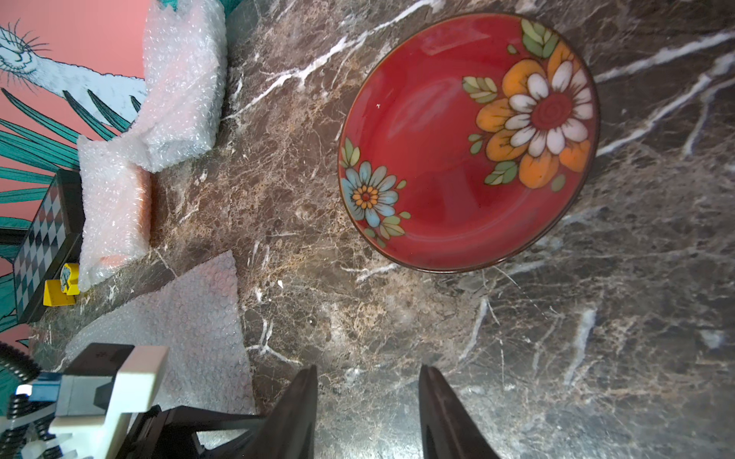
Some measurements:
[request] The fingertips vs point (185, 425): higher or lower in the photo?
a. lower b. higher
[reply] b.
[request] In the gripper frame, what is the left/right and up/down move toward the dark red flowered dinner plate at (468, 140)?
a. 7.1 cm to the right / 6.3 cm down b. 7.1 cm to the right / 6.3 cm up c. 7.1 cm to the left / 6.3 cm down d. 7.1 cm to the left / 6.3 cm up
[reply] b.
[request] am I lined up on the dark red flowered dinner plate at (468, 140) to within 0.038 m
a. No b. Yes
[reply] a.
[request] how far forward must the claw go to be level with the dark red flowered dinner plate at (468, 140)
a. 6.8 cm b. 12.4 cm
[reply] b.
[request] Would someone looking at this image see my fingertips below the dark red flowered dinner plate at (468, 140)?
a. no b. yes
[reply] b.
